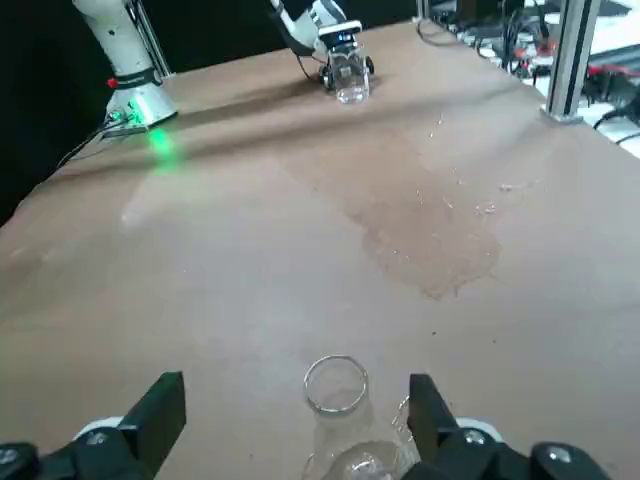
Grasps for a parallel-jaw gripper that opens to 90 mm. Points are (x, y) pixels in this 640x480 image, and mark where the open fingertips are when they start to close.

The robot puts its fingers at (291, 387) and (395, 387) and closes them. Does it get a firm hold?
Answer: Yes

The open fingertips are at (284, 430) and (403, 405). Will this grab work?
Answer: Yes

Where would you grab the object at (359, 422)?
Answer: [[293, 399], [391, 395]]

